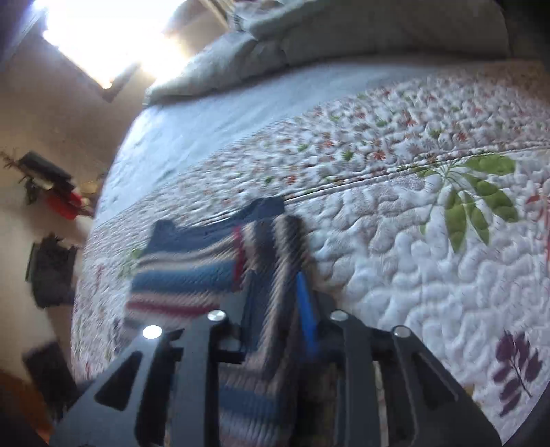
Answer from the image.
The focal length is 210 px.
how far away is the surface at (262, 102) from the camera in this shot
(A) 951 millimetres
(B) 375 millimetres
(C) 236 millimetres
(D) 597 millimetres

(B) 375 millimetres

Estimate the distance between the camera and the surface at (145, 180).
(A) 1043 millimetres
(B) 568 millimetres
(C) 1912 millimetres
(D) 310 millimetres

(B) 568 millimetres

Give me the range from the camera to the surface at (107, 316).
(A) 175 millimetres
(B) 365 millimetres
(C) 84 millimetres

(B) 365 millimetres

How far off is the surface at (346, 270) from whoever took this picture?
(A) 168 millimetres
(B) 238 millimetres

(A) 168 millimetres

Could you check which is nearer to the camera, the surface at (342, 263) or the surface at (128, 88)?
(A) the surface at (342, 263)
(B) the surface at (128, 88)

(A) the surface at (342, 263)

